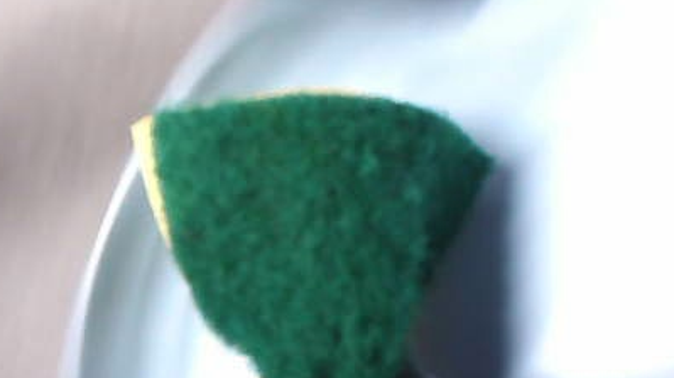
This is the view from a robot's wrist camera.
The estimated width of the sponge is 48 mm.
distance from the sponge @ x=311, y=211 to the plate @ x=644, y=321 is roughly 79 mm
